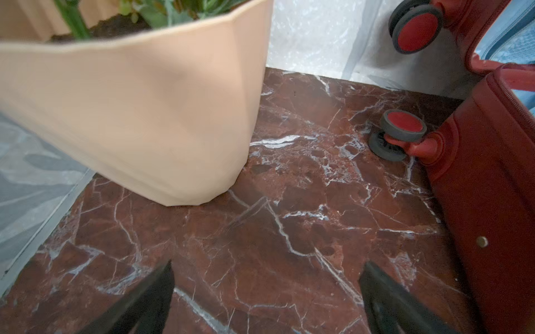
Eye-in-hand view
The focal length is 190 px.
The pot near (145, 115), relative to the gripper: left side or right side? left
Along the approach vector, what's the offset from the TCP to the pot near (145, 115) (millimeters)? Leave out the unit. 30
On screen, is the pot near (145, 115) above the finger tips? yes
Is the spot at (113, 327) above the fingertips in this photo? no
